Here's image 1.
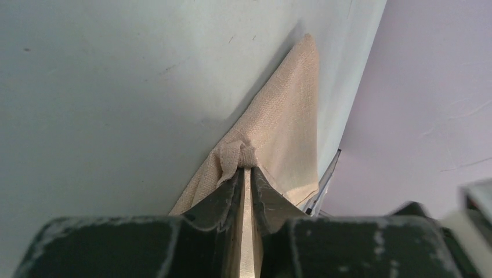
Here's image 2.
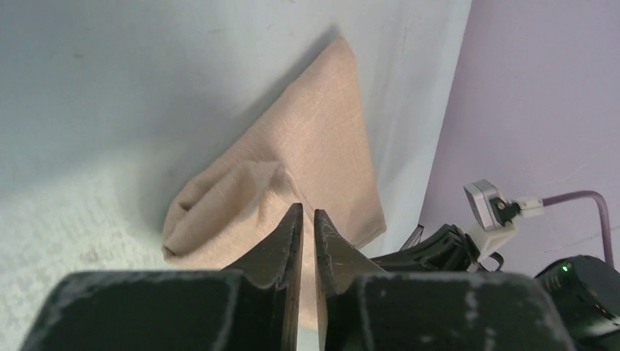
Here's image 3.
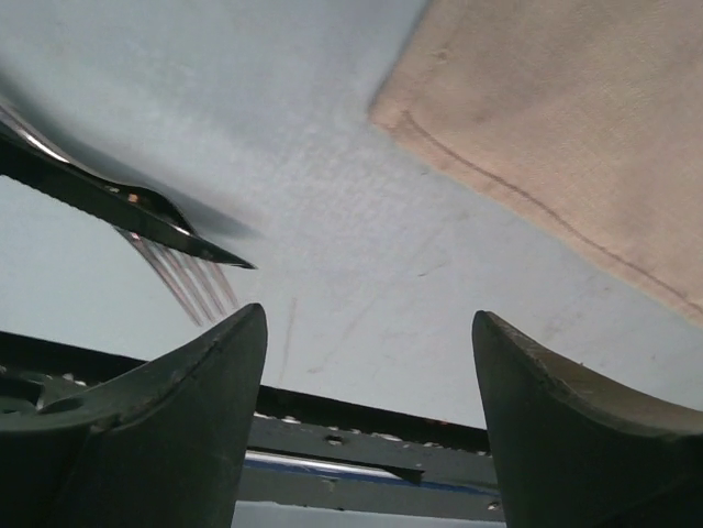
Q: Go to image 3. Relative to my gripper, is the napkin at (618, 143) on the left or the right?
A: Right.
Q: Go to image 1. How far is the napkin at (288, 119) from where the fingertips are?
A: 2 inches.
